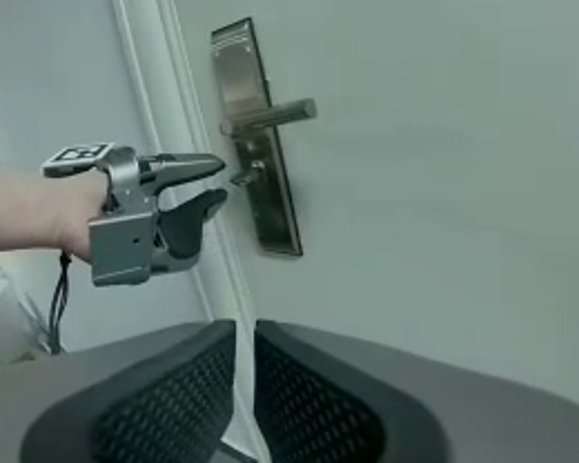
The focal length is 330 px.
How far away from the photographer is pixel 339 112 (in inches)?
14.54

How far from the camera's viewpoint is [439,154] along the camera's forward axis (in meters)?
0.334

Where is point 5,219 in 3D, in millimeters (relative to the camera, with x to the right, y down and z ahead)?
(-233, 0, 225)

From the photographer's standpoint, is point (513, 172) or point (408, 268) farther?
point (408, 268)

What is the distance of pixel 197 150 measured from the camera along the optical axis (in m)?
0.504

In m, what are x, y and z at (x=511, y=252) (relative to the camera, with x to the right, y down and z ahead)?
(0.237, 0.030, 0.340)

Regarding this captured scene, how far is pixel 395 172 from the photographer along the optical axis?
1.213ft

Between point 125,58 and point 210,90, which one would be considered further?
point 125,58

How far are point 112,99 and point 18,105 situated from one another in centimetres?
63.8

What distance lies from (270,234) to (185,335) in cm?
40.3

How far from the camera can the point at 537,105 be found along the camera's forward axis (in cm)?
26.4

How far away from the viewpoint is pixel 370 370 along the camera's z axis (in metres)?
0.087

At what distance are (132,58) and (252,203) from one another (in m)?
0.309

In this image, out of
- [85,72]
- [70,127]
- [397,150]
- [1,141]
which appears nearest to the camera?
[397,150]

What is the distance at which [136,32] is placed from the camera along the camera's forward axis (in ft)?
1.427

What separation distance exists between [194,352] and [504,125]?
13.06 inches

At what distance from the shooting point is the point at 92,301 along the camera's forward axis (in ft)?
3.581

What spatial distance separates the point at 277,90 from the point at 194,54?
14.9cm

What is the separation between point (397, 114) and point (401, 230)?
136 millimetres

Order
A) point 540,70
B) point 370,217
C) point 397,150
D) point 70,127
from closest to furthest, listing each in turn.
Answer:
point 540,70
point 397,150
point 370,217
point 70,127

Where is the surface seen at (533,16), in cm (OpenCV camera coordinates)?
(22.3, -17.6, 22.8)

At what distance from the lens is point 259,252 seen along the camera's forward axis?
0.542 metres

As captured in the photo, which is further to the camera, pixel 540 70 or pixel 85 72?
pixel 85 72
